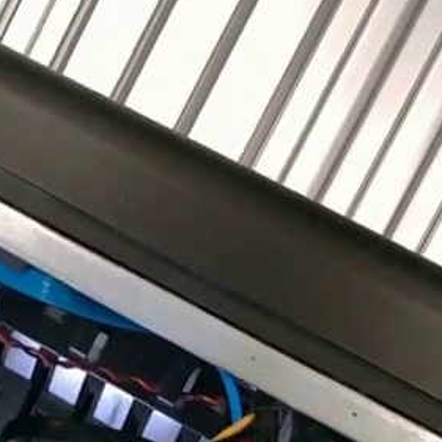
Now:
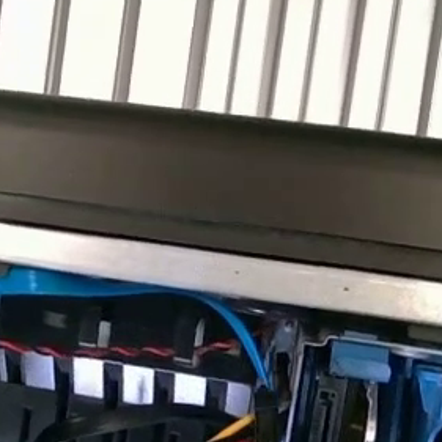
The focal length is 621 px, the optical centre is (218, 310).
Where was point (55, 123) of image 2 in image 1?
[124, 142]
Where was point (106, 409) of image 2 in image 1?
[73, 418]
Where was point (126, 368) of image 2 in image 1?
[107, 387]
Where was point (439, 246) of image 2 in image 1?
out of view
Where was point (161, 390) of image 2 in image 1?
[133, 420]
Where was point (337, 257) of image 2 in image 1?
[356, 379]
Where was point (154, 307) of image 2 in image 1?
[156, 339]
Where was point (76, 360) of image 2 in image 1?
[60, 360]
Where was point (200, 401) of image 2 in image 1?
out of view
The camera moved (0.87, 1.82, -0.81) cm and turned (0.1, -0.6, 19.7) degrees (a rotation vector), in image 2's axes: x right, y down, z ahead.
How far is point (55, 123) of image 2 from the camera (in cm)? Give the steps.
Match in image 1: (124, 142)
Lens distortion: small
With the camera's turn undone = (124, 142) rotated by (-0.1, 0.6, -19.7) degrees = (80, 184)
Disparity in y = 184 - 123 = 61 px
Pixels from centre = 184 - 310 = -126 px
Depth = (focal length * move down - pixels from centre * move ahead) / disparity = (621 * 1.82 - (-126) * (-0.81)) / 61 = (1130.22 - 102.06) / 61 = 1028.16 / 61 = 16.9 cm
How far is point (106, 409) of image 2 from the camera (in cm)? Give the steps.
Match in image 1: (73, 418)
Lens distortion: small
With the camera's turn undone = (73, 418) rotated by (-0.1, 0.6, -19.7) degrees = (125, 460)
Disparity in y = 460 - 409 = 51 px
Pixels from centre = 460 - 310 = 150 px
Depth = (focal length * move down - pixels from centre * move ahead) / disparity = (621 * 1.82 - 150 * (-0.81)) / 51 = (1130.22 - (-121.5)) / 51 = 1251.72 / 51 = 24.5 cm
